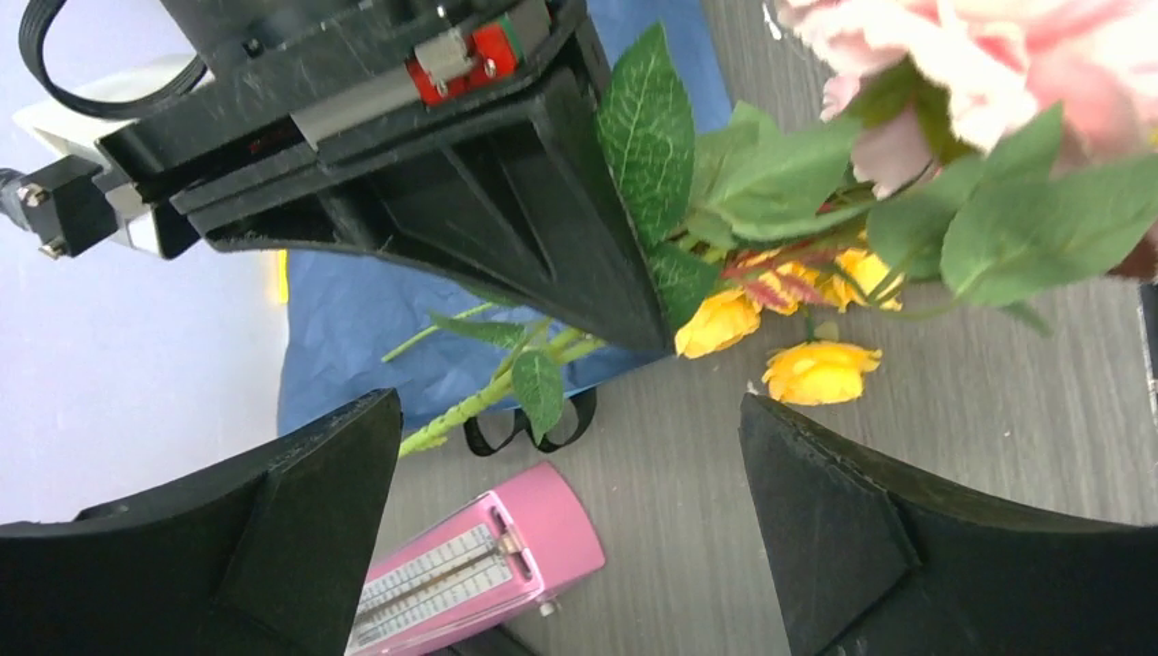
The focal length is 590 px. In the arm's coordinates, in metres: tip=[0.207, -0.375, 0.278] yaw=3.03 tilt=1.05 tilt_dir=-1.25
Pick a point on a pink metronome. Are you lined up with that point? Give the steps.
Pink metronome: at (508, 552)
Where the gripper would land if lowered straight down: (804, 374)
Gap right in the image ≈ -0.194 m
Gap up in the image ≈ -0.127 m
Image right, in the arm's axes = (cos(yaw), sin(yaw)) = (cos(3.03), sin(3.03)) = (-0.994, 0.111)
Image up, in the arm's axes = (-sin(yaw), cos(yaw)) = (-0.111, -0.994)
Move = gap right × image right + gap up × image up = -0.194 × (-0.994, 0.111) + (-0.127) × (-0.111, -0.994) = (0.207, 0.105) m
Target = tip + move = (0.207, -0.375) + (0.207, 0.105) = (0.414, -0.270) m
Distance to move = √(0.207² + 0.105²) = 0.232 m
Lined up (within 0.02 m)? 0.232 ≥ 0.02, so no
